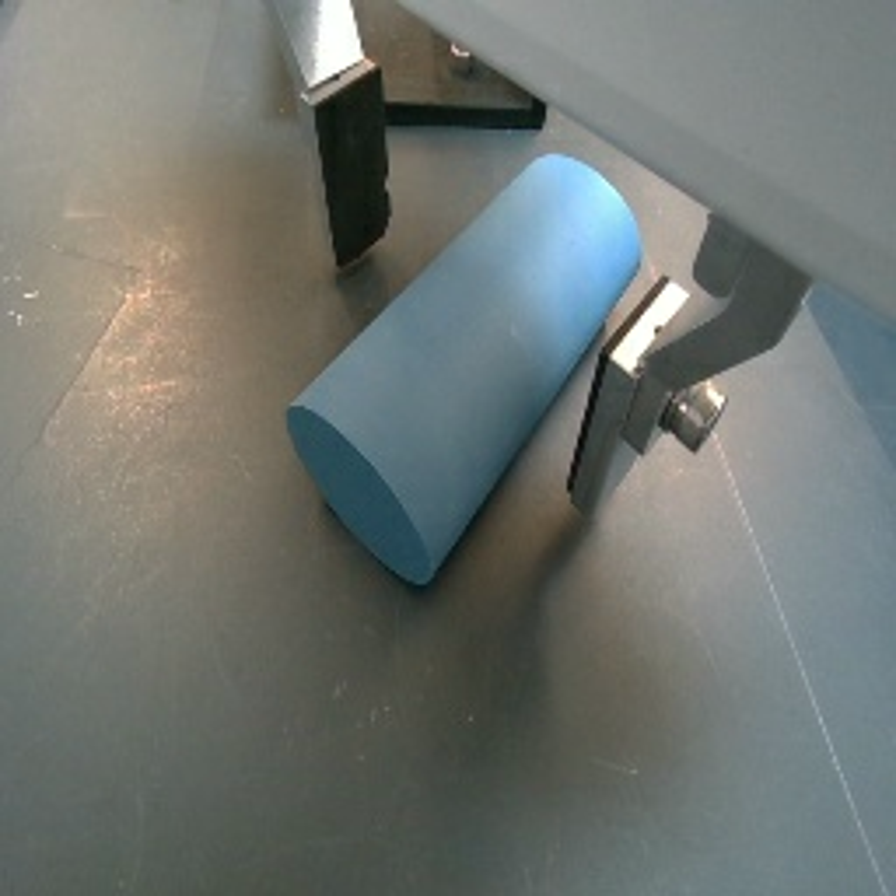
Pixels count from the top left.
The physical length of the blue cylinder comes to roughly 4.1 inches.
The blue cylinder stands 1.1 inches high.
